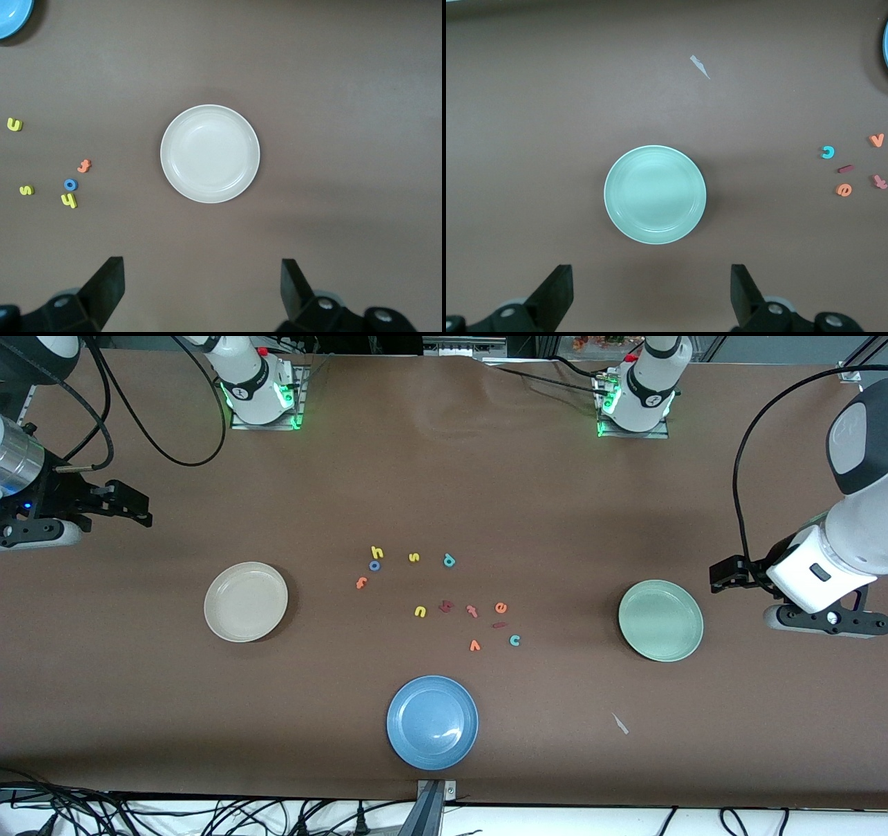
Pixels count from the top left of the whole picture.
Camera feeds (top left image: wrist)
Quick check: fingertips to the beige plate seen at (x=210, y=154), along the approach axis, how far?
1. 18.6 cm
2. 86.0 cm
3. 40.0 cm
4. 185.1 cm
3
